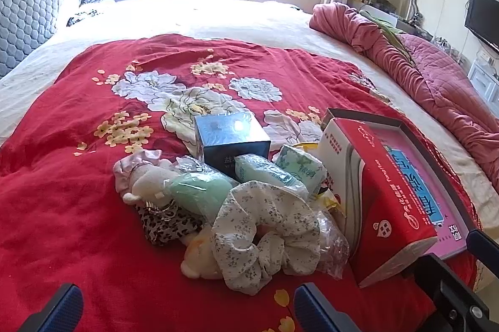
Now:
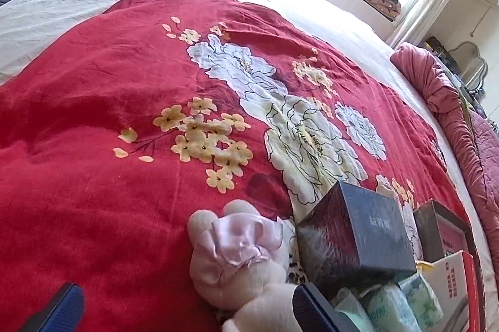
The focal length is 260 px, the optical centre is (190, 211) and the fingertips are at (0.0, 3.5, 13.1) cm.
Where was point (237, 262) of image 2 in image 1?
[130, 169]
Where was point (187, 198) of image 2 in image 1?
[114, 161]
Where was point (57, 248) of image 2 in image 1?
[50, 199]
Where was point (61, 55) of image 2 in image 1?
[34, 116]
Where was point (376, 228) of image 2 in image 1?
[223, 128]
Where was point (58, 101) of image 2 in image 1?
[39, 140]
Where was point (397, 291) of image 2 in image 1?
[252, 155]
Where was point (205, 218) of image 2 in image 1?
[119, 162]
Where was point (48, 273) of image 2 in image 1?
[47, 211]
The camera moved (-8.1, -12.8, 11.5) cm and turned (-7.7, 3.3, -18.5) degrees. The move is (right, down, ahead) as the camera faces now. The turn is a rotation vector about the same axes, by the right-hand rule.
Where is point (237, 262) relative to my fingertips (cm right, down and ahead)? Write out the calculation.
Same point in image 1: (130, 169)
Lens distortion: small
Corrected for the turn = (130, 169) rotated by (7.7, -3.3, 18.5) degrees = (135, 111)
Parallax in y = 111 − 262 = -151 px
Pixels from centre = 111 − 211 = -100 px
Depth = (focal length × move down − pixels from centre × move ahead) / parallax = (260 × (-12.8) − (-100) × 11.5) / (-151) = (-3328 − (-1150)) / (-151) = -2178 / (-151) = 14.4 cm
Right of the camera = (x − centre x) × depth / focal length = (237 − 190) × 14.4 / 260 = 2.6 cm
Down from the camera = (y − centre y) × depth / focal length = (262 − 211) × 14.4 / 260 = 2.8 cm
From the fingertips = (right, down, depth) − fingertips = (2.6, 2.8, 14.4) − (0.0, 3.5, 13.1) = (2.6, -0.7, 1.3) cm
If I closed now, would that point be between the fingertips? maybe
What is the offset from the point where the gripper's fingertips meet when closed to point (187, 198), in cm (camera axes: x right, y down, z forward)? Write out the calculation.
Same point in image 1: (114, 161)
Lens distortion: small
Corrected for the turn = (114, 161) rotated by (7.7, -3.3, 18.5) degrees = (121, 97)
Parallax in y = 97 − 198 = -101 px
Pixels from centre = 97 − 211 = -114 px
Depth = (focal length × move down − pixels from centre × move ahead) / parallax = (260 × (-12.8) − (-114) × 11.5) / (-101) = (-3328 − (-1311)) / (-101) = -2017 / (-101) = 20.0 cm
Right of the camera = (x − centre x) × depth / focal length = (187 − 190) × 20.0 / 260 = -0.2 cm
Down from the camera = (y − centre y) × depth / focal length = (198 − 211) × 20.0 / 260 = -1.0 cm
From the fingertips = (right, down, depth) − fingertips = (-0.2, -1.0, 20.0) − (0.0, 3.5, 13.1) = (-0.2, -4.5, 6.9) cm
If I closed now, would that point be between the fingertips? no
